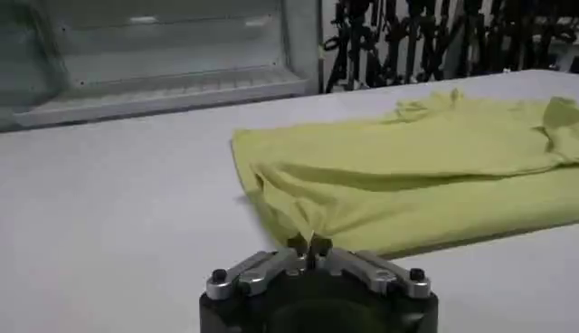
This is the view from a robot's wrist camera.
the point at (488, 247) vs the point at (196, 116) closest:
The point at (488, 247)
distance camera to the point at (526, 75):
67.6 cm
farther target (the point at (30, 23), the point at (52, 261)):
The point at (30, 23)
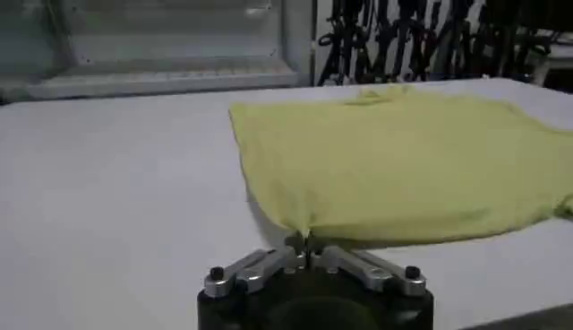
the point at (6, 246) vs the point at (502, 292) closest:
The point at (502, 292)
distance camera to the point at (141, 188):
32.2 cm
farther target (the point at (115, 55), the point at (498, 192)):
The point at (115, 55)
